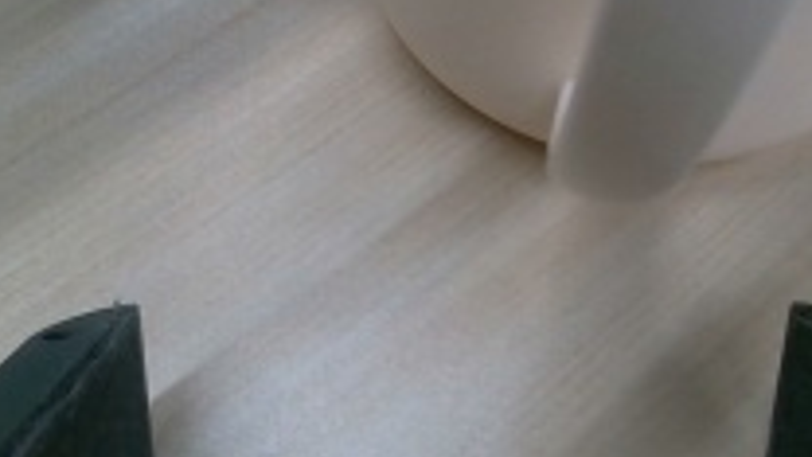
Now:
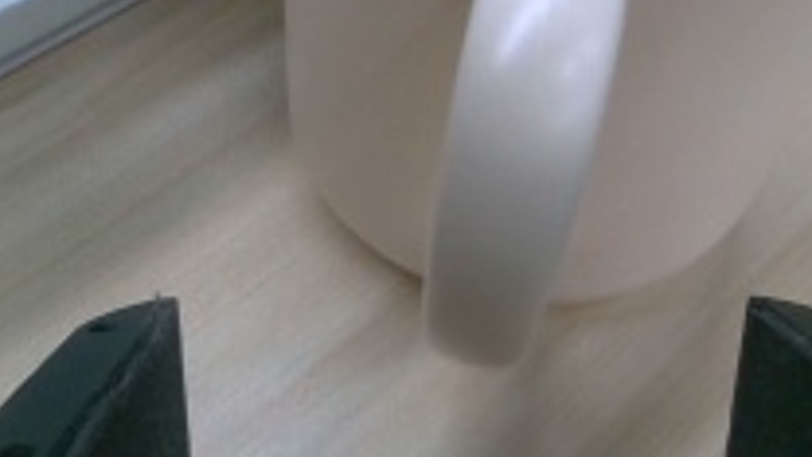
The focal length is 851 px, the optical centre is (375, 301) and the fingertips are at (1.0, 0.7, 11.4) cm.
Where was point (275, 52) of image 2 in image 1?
out of view
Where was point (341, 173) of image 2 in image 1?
[428, 15]
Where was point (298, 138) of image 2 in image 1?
out of view
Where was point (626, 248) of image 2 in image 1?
[761, 103]
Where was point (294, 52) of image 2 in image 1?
out of view
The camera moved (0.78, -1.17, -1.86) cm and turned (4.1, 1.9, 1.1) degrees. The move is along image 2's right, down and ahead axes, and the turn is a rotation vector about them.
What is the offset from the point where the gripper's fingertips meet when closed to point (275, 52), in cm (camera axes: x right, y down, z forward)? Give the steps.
Same point in image 1: out of view, so can't triangulate
Depth ≈ 17.1 cm
Right of the camera = (x − centre x) × depth ÷ focal length = (275 − 375) × 17.1 ÷ 851 = -2.0 cm
Down from the camera = (y − centre y) × depth ÷ focal length = (52 − 301) × 17.1 ÷ 851 = -5.0 cm
Offset = (right, down, depth) − fingertips = (-2.0, -5.0, 17.1) − (1.0, 0.7, 11.4) = (-3.0, -5.7, 5.7) cm
Between the fingers? no
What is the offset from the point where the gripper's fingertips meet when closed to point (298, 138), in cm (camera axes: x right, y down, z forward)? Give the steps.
Same point in image 1: out of view, so can't triangulate
Depth ≈ 14.2 cm
Right of the camera = (x − centre x) × depth ÷ focal length = (298 − 375) × 14.2 ÷ 851 = -1.3 cm
Down from the camera = (y − centre y) × depth ÷ focal length = (138 − 301) × 14.2 ÷ 851 = -2.7 cm
Offset = (right, down, depth) − fingertips = (-1.3, -2.7, 14.2) − (1.0, 0.7, 11.4) = (-2.3, -3.4, 2.8) cm
Between the fingers? no
